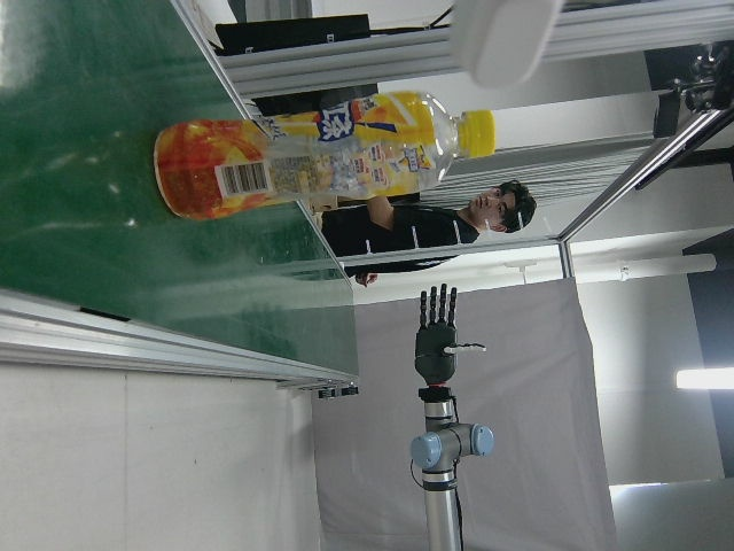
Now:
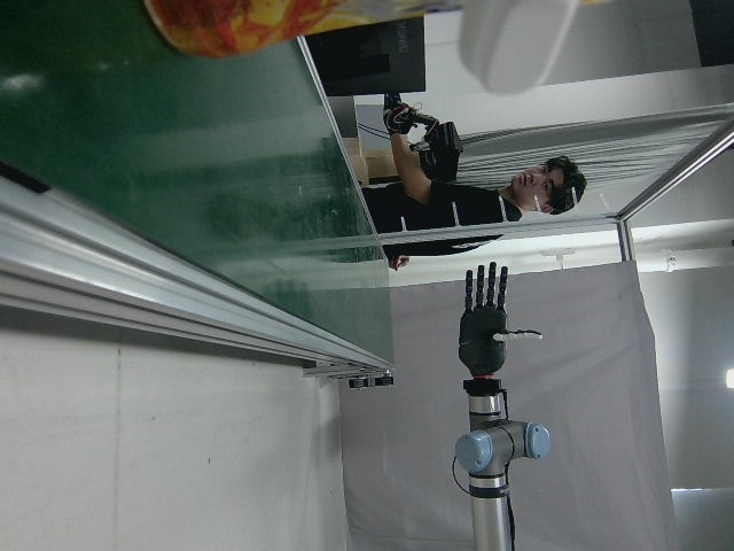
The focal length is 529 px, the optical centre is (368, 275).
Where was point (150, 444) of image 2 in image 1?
[150, 449]
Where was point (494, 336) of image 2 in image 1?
[445, 350]
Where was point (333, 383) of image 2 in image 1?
[305, 394]
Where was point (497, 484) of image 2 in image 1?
[446, 479]
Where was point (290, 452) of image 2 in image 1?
[265, 456]
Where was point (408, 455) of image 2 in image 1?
[375, 457]
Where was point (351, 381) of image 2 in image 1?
[320, 392]
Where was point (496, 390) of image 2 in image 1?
[447, 397]
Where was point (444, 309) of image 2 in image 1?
[405, 324]
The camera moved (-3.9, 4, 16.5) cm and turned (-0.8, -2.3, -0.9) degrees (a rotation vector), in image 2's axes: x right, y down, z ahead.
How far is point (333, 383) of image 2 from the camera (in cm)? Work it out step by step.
Match in image 1: (305, 394)
Lens distortion: small
Without the rotation = (305, 394) rotated by (0.8, 2.3, 0.9) degrees = (325, 385)
Shift in x = 325 - 333 = -8 px, too small to triangulate
Depth ≈ 158.1 cm
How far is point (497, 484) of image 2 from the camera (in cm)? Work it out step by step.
Match in image 1: (446, 479)
Lens distortion: small
Without the rotation = (446, 479) rotated by (0.8, 2.3, 0.9) degrees = (464, 473)
Shift in x = 464 - 497 = -33 px
Pixels from centre = 464 - 368 = 96 px
Depth = (focal length × move right - pixels from centre × move ahead) / shift = (529 × (-3.9) - 96 × 16.5) / (-33) = (-2063.1 - 1584) / (-33) = -3647.1 / (-33) = 110.5 cm
